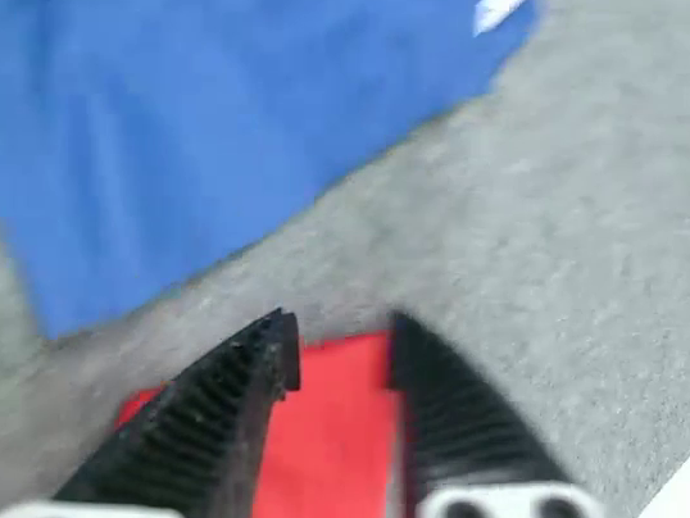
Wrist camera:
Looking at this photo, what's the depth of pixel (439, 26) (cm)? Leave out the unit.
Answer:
25.0
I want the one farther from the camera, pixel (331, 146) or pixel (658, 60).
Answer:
pixel (658, 60)
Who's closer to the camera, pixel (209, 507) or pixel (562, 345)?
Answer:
pixel (209, 507)
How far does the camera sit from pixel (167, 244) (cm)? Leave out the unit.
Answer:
21.8
